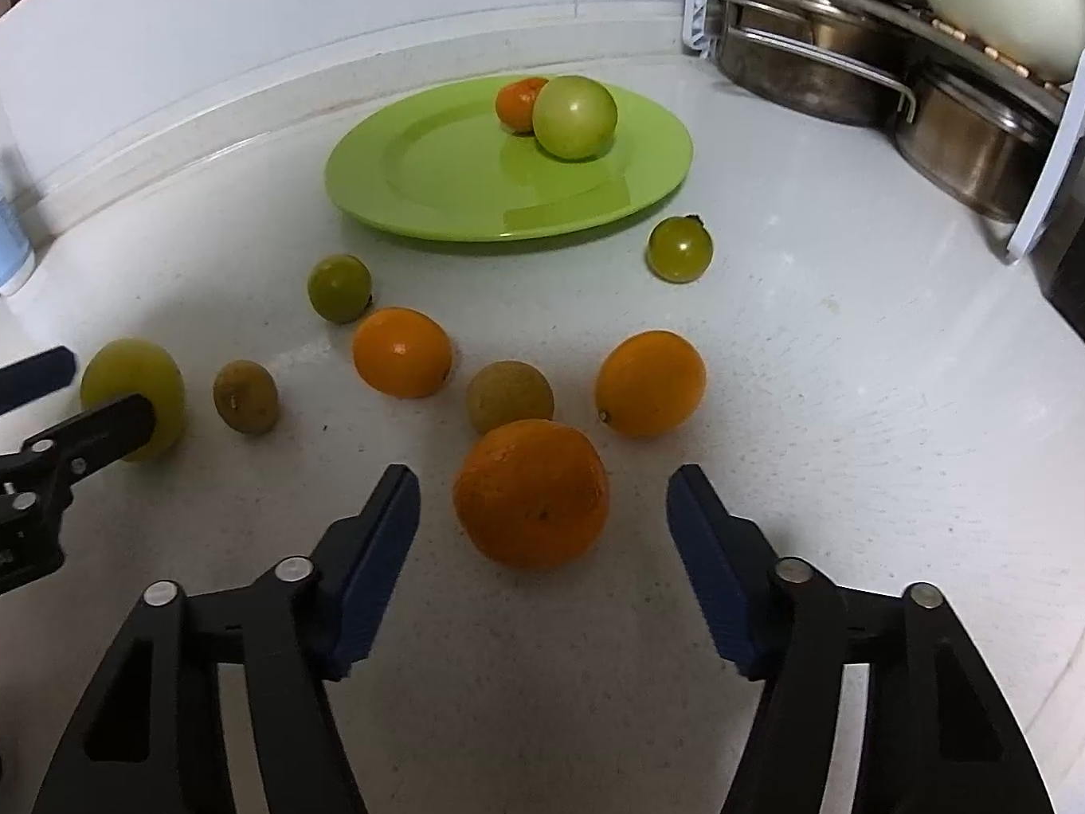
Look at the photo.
width of the big orange at pixel (x=529, y=495):
3.9 centimeters
depth reading for the big orange at pixel (x=529, y=495):
11.3 centimeters
the green plate at pixel (x=432, y=167) camera depth:
28.1 centimeters
Euclidean the big orange at pixel (x=529, y=495)–the green plate at pixel (x=432, y=167):
22.9 centimeters
